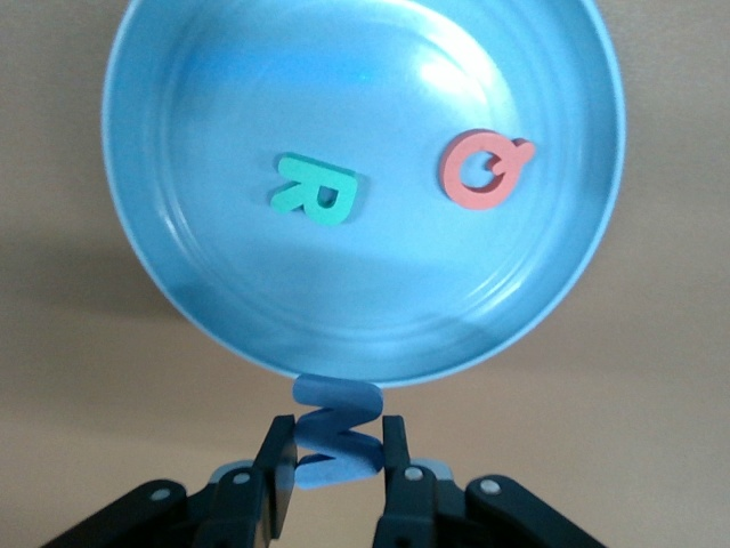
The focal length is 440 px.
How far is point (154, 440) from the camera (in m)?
0.274
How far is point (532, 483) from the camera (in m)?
0.288
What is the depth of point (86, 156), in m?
0.191
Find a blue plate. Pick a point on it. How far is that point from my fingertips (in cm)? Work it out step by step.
Where the fingertips would meet: at (338, 436), depth ≈ 16.4 cm
Blue plate: at (404, 293), depth ≈ 21.3 cm
Ahead = object depth − fingertip depth = 21.3 − 16.4 = 4.9 cm
Right of the fingertips ≈ 2.9 cm
Down from the fingertips ≈ -5.1 cm
Straight-line distance = √(ahead² + right² + down²) = √(4.9² + 2.9² + (-5.1)²) = 7.6 cm
